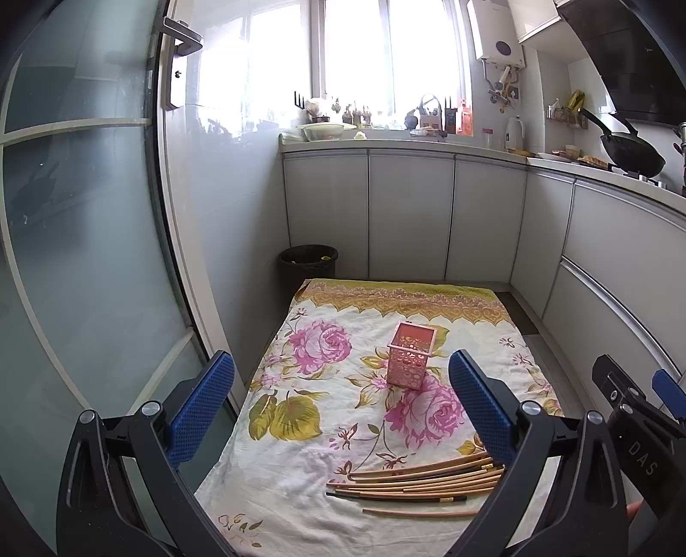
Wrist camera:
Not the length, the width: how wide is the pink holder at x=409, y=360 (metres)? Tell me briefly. I'd say 0.069 meters.
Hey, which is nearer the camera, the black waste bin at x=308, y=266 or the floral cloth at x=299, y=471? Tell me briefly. The floral cloth sits closer.
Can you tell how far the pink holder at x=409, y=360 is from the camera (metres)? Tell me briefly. 0.434 meters from the camera.
